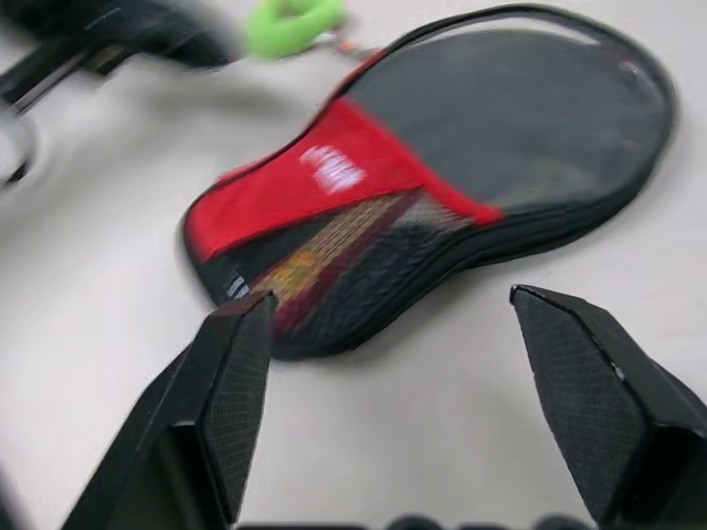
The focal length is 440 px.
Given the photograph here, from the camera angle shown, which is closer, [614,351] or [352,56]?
[614,351]

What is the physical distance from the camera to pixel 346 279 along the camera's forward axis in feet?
0.640

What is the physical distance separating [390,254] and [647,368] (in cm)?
13.5

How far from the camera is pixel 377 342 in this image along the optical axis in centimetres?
20.2

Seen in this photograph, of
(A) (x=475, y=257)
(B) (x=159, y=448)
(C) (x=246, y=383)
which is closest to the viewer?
(B) (x=159, y=448)

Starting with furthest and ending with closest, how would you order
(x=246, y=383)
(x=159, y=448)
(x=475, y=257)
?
(x=475, y=257)
(x=246, y=383)
(x=159, y=448)

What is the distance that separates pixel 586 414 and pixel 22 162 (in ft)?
1.195

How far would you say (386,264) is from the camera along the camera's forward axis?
19.5 cm

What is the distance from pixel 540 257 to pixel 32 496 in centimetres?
25.6

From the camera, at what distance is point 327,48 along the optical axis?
33.6 centimetres

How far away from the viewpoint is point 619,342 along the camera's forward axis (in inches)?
2.84

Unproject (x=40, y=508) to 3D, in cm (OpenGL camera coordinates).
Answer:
(-13.1, -10.4, -18.4)

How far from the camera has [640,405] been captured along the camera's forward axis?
0.203ft

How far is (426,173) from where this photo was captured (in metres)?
0.221

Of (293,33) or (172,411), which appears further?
(293,33)

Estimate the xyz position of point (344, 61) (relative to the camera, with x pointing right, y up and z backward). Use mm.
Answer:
(-3, 152, -324)

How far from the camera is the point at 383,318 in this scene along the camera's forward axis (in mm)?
188

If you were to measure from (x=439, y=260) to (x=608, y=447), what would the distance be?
130 millimetres

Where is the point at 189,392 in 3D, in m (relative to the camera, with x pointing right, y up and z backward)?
(-0.023, -0.019, -0.064)

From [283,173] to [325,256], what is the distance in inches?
2.34

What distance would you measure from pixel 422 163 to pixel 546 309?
0.153 metres

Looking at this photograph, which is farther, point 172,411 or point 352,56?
point 352,56

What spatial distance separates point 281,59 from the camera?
1.097 ft
